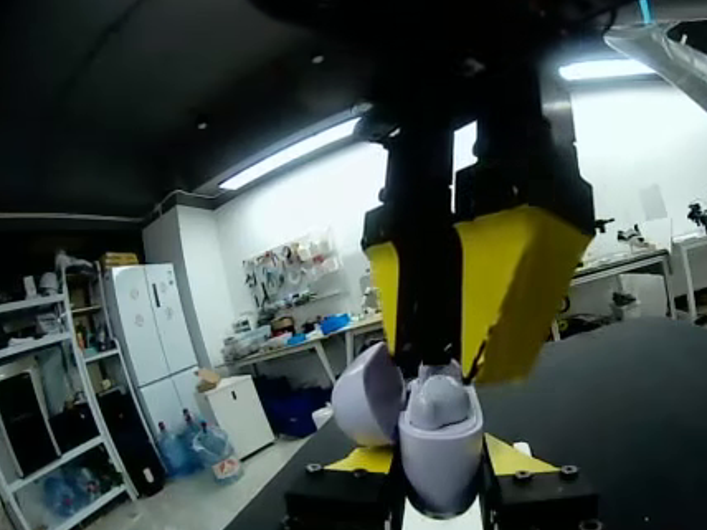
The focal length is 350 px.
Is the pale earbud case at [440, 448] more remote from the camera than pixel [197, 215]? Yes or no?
no
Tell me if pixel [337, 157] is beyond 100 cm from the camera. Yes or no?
yes
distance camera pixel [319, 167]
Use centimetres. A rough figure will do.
approx. 363 cm
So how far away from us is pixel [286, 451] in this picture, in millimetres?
approx. 2402 mm
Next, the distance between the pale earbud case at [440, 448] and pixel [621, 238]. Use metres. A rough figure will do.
approx. 2.60 m
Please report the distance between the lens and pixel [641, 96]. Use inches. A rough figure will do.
approx. 92 in
